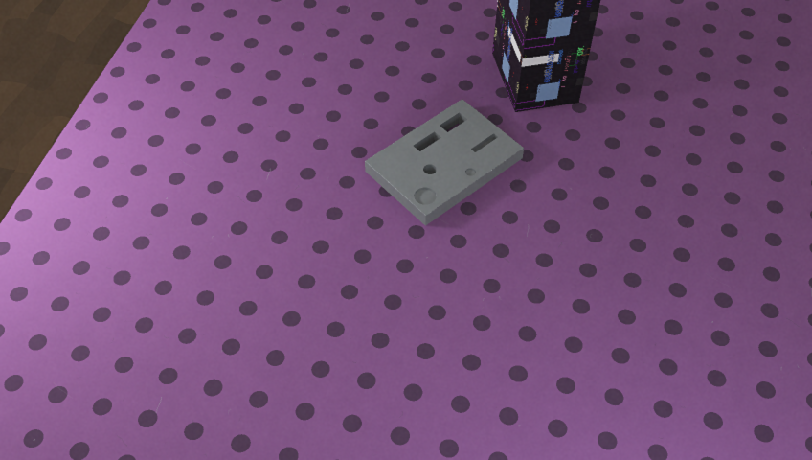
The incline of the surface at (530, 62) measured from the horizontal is 90 degrees.
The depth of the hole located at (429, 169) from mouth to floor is 1.1 cm.
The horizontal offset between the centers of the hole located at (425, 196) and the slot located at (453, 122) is 12.2 cm.
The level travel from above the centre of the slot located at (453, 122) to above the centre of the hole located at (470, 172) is 8.2 cm.
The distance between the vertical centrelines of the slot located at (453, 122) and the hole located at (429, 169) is 8.2 cm.
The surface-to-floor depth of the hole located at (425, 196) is 0.4 cm.
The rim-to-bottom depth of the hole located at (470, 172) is 0.3 cm.
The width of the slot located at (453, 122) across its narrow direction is 1.5 cm.
